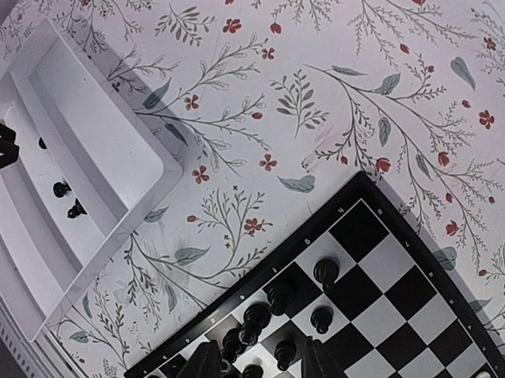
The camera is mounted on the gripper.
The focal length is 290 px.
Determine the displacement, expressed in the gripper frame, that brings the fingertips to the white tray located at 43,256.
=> Using the gripper's own axes, the move from the fingertips to the white tray located at 43,256 is 20.5 cm left, 5.6 cm down and 12.5 cm forward.
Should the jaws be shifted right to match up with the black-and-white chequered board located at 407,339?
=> yep
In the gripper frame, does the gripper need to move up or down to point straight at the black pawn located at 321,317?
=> In the gripper frame, the vertical direction toward the black pawn located at 321,317 is down.
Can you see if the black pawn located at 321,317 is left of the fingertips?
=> nope
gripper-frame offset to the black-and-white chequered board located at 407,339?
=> Shift 11.5 cm right, 8.6 cm down and 6.3 cm forward.
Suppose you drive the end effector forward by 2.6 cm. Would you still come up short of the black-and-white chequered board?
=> yep
